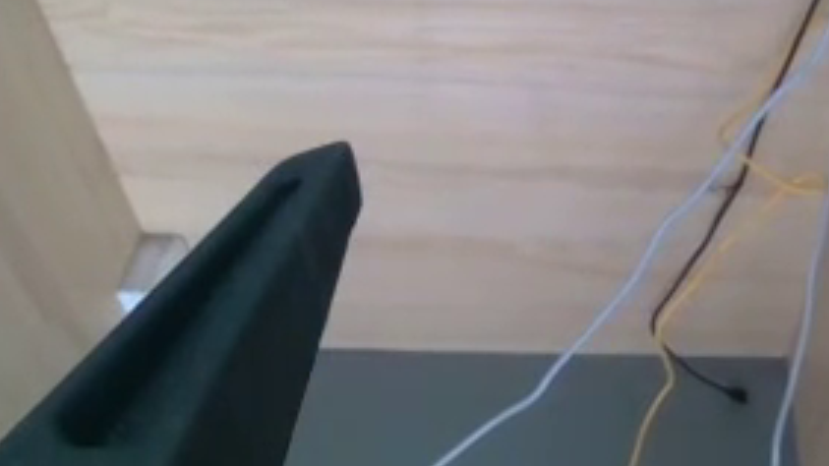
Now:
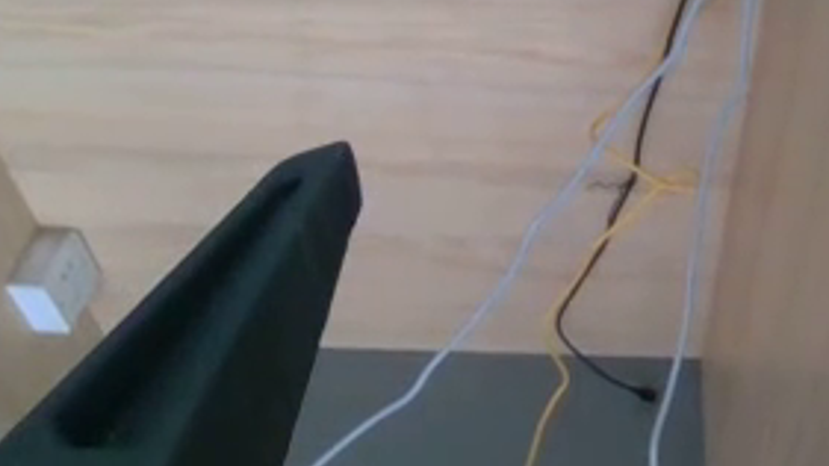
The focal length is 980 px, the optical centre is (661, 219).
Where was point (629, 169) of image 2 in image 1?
[743, 172]
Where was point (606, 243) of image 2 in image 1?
[706, 245]
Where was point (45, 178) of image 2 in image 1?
[156, 185]
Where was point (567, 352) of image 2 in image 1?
[665, 353]
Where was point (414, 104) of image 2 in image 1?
[532, 109]
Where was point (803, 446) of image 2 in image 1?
out of view
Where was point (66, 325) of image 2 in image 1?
hidden
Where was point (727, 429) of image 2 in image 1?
out of view
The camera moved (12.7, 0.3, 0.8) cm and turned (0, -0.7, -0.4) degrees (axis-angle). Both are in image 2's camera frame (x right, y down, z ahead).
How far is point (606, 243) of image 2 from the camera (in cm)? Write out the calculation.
In image 1: (706, 245)
Lens distortion: small
Without the rotation = (706, 245) rotated by (0, 0.7, 0.4) degrees = (718, 245)
Shift in x = 718 - 606 = 112 px
Pixels from centre = 718 - 661 = 57 px
Depth = (focal length * move right - pixels from centre * move ahead) / shift = (980 * 12.7 - 57 * 0.8) / 112 = (12446 - 45.6) / 112 = 12400.4 / 112 = 110.7 cm
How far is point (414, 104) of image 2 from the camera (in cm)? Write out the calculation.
In image 1: (532, 109)
Lens distortion: small
Without the rotation = (532, 109) rotated by (0, 0.7, 0.4) degrees = (545, 108)
Shift in x = 545 - 414 = 131 px
Pixels from centre = 545 - 661 = -116 px
Depth = (focal length * move right - pixels from centre * move ahead) / shift = (980 * 12.7 - (-116) * 0.8) / 131 = (12446 - (-92.8)) / 131 = 12538.8 / 131 = 95.7 cm
